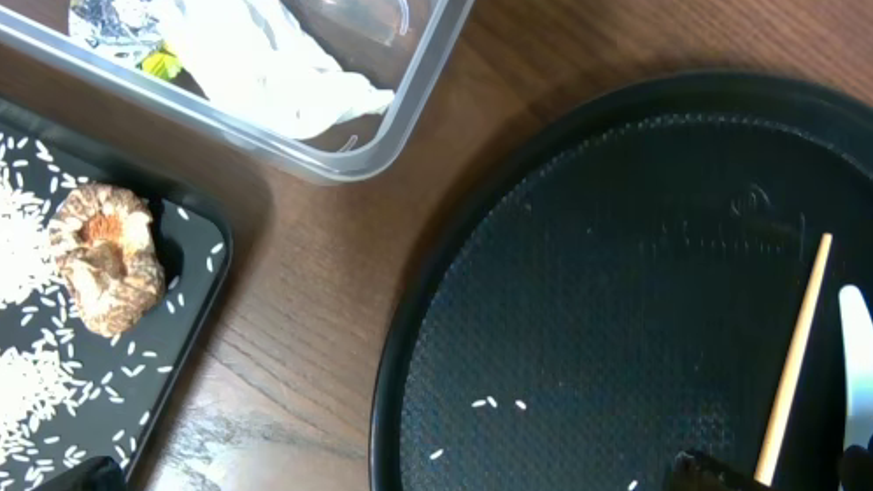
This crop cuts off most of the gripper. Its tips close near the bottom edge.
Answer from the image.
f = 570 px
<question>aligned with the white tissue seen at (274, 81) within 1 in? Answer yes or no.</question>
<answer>no</answer>
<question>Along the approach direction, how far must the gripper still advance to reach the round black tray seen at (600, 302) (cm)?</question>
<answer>18.1</answer>
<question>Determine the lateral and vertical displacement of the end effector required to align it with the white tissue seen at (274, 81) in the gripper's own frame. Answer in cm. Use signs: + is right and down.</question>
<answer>-5.3, -4.2</answer>
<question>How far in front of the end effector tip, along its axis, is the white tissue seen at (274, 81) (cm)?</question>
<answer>18.8</answer>
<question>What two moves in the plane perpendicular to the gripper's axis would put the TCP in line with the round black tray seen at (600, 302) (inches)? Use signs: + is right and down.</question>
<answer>4.0, 2.4</answer>
